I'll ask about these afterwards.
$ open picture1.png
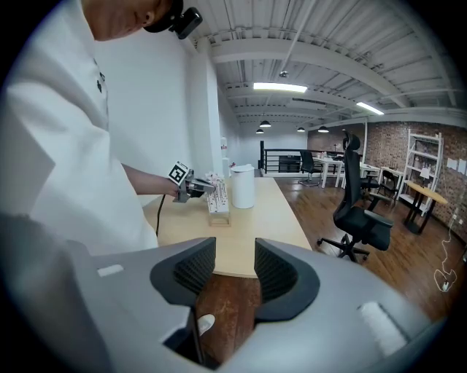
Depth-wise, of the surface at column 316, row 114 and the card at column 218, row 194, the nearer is the card at column 218, row 194.
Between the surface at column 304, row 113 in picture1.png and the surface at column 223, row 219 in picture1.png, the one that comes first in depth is the surface at column 223, row 219 in picture1.png.
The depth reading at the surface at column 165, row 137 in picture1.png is 0.90 metres.
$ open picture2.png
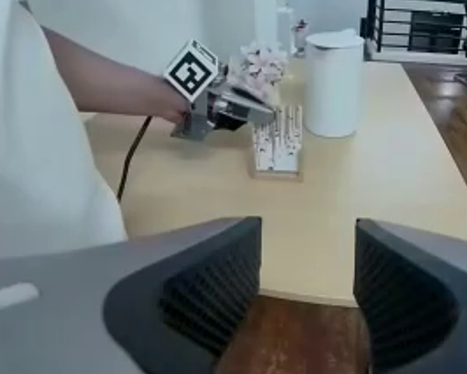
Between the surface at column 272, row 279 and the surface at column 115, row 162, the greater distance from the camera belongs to the surface at column 115, row 162.
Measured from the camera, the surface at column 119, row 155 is 0.64 metres away.
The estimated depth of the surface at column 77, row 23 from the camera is 0.67 metres.
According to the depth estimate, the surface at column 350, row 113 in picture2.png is 0.55 metres from the camera.
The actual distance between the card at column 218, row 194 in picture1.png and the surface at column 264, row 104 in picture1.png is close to 5.48 metres.
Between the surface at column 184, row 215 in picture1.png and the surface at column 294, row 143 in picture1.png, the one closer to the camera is the surface at column 184, row 215 in picture1.png.
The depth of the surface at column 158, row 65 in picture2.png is 1.04 metres.
